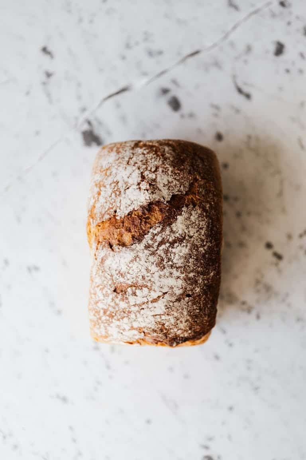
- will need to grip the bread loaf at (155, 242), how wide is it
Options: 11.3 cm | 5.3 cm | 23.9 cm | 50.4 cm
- 11.3 cm
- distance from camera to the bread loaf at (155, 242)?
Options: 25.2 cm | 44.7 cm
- 44.7 cm
